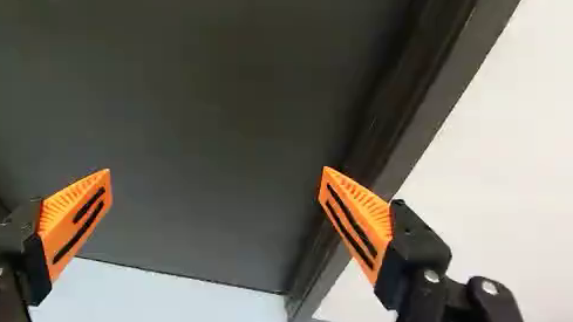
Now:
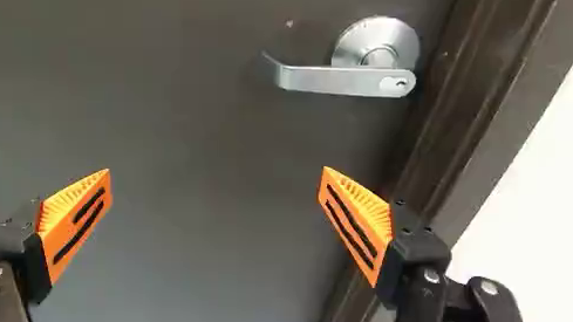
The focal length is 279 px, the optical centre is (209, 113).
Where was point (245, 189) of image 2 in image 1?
[251, 82]
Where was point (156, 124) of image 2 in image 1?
[165, 12]
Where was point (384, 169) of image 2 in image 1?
[388, 55]
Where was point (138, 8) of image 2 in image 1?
out of view
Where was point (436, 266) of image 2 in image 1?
on the gripper
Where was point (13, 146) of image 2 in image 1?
[25, 44]
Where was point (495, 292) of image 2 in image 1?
on the gripper
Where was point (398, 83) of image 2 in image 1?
out of view
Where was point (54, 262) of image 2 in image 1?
on the gripper
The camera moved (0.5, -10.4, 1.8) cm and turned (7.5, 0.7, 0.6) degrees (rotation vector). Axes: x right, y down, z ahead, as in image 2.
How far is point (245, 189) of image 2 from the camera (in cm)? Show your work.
In image 1: (251, 82)
Lens distortion: small
With the camera's turn undone = (251, 82) rotated by (-7.5, -0.7, -0.6) degrees = (247, 118)
Disparity in y = 118 - 189 = -71 px
Pixels from centre = 118 - 113 = 5 px
Depth = (focal length · move down - pixels from centre · move ahead) / disparity = (279 · (-10.4) - 5 · 1.8) / (-71) = (-2901.6 - 9) / (-71) = -2910.6 / (-71) = 41.0 cm
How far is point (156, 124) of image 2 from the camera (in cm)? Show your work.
In image 1: (165, 12)
Lens distortion: small
With the camera's turn undone = (165, 12) rotated by (-7.5, -0.7, -0.6) degrees = (162, 52)
Disparity in y = 52 - 124 = -72 px
Pixels from centre = 52 - 113 = -61 px
Depth = (focal length · move down - pixels from centre · move ahead) / disparity = (279 · (-10.4) - (-61) · 1.8) / (-72) = (-2901.6 - (-109.8)) / (-72) = -2791.8 / (-72) = 38.8 cm
